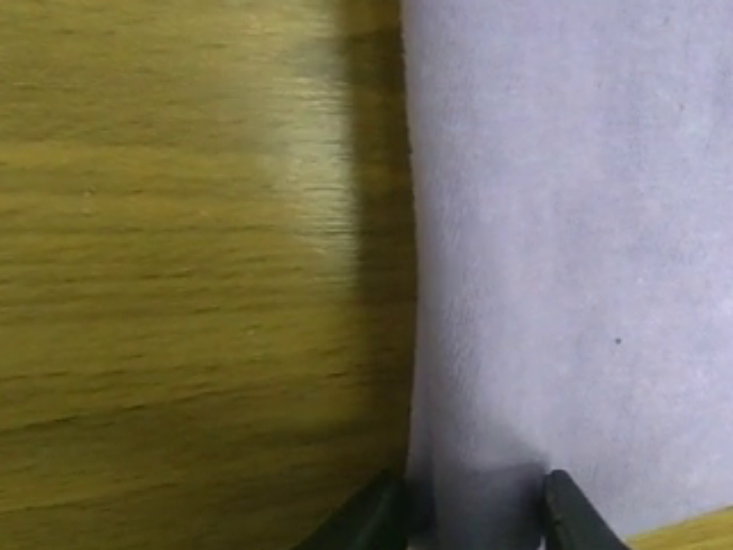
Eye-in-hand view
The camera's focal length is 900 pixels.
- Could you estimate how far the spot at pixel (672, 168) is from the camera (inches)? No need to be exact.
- Roughly 5 in.
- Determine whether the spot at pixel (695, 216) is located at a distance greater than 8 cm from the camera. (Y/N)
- Y
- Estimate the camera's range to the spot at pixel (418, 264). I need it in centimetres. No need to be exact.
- 13 cm.
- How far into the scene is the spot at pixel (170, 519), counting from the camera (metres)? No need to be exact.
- 0.14 m.
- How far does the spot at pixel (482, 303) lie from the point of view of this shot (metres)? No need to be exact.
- Approximately 0.13 m.
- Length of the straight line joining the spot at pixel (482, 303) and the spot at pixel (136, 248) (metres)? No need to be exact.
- Approximately 0.05 m.
